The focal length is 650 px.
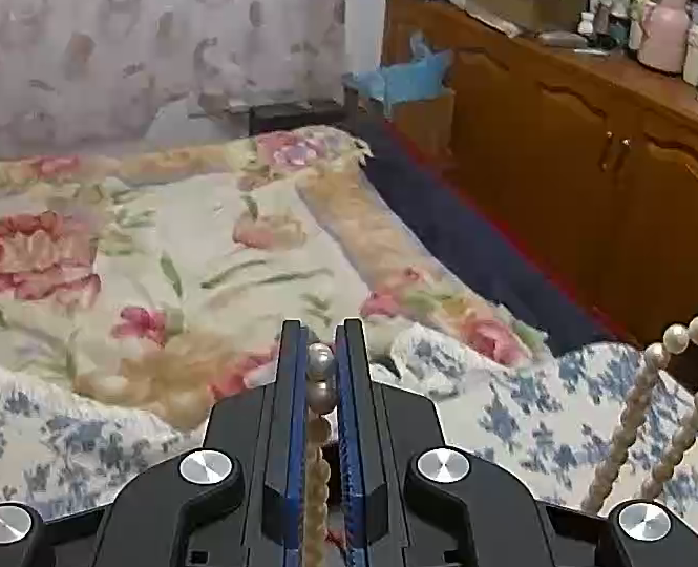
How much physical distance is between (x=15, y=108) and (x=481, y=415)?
187.5 centimetres

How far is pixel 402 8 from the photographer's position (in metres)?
2.15

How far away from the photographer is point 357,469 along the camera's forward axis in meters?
0.09

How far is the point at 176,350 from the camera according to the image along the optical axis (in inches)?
35.36

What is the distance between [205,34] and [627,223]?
4.698 ft

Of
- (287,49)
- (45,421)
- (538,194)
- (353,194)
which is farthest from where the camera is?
(287,49)

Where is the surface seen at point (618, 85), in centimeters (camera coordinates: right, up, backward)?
(67.8, 47.0, -145.5)

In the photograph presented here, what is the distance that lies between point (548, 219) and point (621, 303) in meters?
0.33

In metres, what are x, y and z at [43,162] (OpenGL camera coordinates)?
(-0.677, 0.251, -1.301)

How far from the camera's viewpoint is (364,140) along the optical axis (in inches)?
61.11

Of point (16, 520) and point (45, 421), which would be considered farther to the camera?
point (45, 421)

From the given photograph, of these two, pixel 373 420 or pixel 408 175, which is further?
pixel 408 175

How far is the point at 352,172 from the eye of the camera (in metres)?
1.40

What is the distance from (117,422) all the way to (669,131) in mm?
1311

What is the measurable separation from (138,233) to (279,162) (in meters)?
0.40

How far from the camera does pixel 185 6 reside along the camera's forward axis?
1894 mm

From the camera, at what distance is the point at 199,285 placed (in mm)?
1055

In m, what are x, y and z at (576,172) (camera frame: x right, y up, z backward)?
(0.611, 0.281, -1.636)

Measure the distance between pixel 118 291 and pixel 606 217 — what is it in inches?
47.39

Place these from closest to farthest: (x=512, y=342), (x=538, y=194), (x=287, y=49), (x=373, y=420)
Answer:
1. (x=373, y=420)
2. (x=512, y=342)
3. (x=538, y=194)
4. (x=287, y=49)

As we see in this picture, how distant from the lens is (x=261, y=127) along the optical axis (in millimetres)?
2180

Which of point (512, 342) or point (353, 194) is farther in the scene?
point (353, 194)

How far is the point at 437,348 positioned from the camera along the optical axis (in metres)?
0.93
